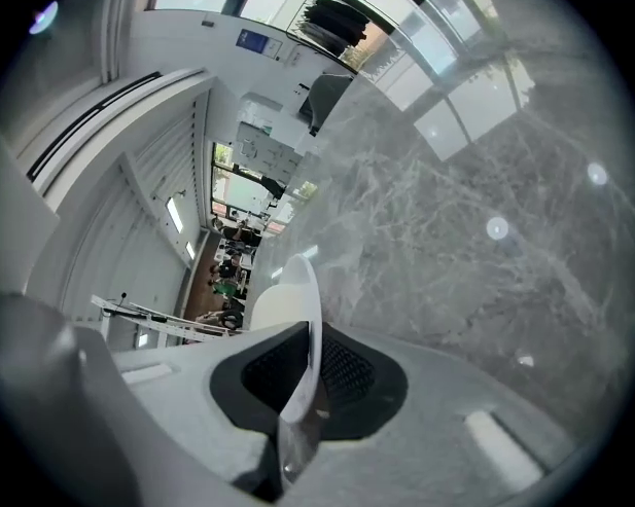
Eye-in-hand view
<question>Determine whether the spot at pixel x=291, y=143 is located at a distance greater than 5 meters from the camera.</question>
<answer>No</answer>
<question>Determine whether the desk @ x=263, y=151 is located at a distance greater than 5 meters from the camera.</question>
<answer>No</answer>
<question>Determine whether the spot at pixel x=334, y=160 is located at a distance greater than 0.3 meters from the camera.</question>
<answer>No</answer>
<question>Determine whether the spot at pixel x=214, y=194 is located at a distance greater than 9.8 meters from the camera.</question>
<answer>No</answer>
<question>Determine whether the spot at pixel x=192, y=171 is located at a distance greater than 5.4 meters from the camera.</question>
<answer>No</answer>
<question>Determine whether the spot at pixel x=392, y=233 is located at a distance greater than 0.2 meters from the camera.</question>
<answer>No</answer>
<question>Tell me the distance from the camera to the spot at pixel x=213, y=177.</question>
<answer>3.69 meters</answer>
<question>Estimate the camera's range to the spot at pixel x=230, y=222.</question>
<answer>5.50 meters</answer>
